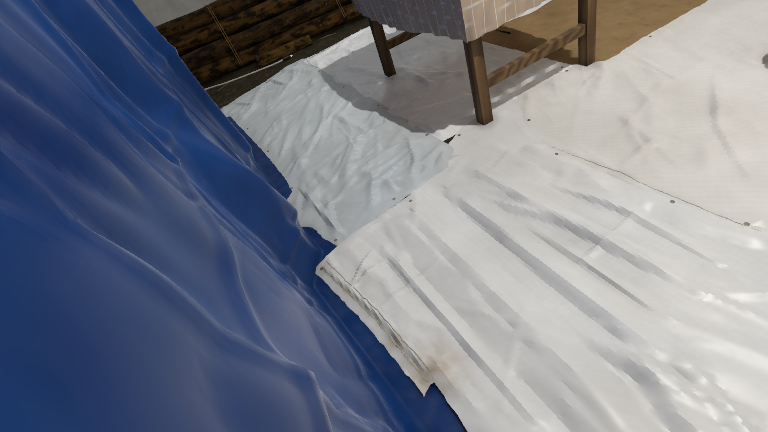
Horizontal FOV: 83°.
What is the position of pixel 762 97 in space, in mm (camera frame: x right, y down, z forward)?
(1036, -325, 1184)

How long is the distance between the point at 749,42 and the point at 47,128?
184.7cm

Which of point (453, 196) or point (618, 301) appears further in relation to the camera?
point (453, 196)

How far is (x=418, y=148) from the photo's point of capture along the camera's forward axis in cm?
148.8

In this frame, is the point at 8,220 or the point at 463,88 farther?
the point at 463,88

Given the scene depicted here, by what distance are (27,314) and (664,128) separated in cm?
142.6

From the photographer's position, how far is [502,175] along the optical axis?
125.0cm

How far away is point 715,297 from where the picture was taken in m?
0.813

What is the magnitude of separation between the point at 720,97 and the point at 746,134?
0.569ft

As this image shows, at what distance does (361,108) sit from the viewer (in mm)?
1848

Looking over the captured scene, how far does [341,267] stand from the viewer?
1162 mm

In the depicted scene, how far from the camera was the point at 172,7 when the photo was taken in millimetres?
2917

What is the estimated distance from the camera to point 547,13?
202.9 cm

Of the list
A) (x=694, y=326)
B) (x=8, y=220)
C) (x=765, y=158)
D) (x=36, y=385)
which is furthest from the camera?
(x=765, y=158)

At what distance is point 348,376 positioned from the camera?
0.698 metres

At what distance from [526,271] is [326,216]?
62.7 centimetres

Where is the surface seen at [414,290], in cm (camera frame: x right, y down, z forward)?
(7.3, 17.9, 103.6)

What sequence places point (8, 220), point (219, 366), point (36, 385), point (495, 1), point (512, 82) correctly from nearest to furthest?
point (36, 385)
point (8, 220)
point (219, 366)
point (495, 1)
point (512, 82)

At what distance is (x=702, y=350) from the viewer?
2.480 ft

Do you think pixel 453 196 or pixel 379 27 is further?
pixel 379 27

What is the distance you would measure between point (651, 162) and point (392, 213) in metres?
0.700

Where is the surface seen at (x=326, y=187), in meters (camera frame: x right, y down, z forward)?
(-0.196, -0.097, 1.475)

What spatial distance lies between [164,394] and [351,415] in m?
0.331
